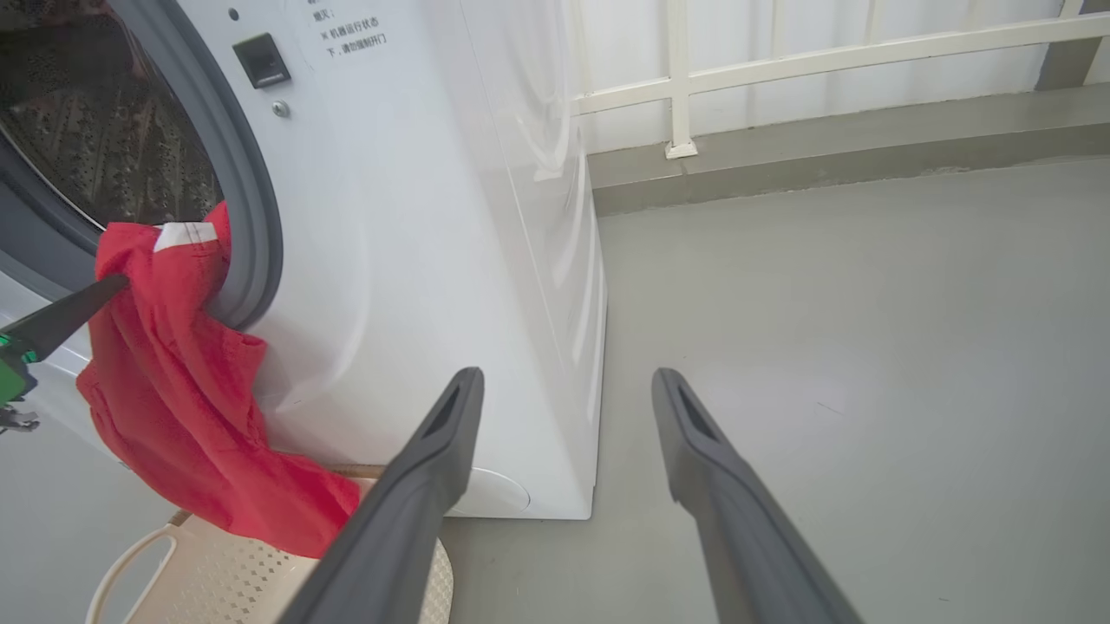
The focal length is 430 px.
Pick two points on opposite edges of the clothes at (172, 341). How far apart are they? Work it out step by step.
Real size ~ 28.3 cm
Edge pixels: (116, 222), (270, 545)
Apparent size = sqrt((270 - 116)**2 + (545 - 222)**2) = 358 px
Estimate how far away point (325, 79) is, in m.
0.188
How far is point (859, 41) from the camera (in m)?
0.834
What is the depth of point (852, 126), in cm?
91.5
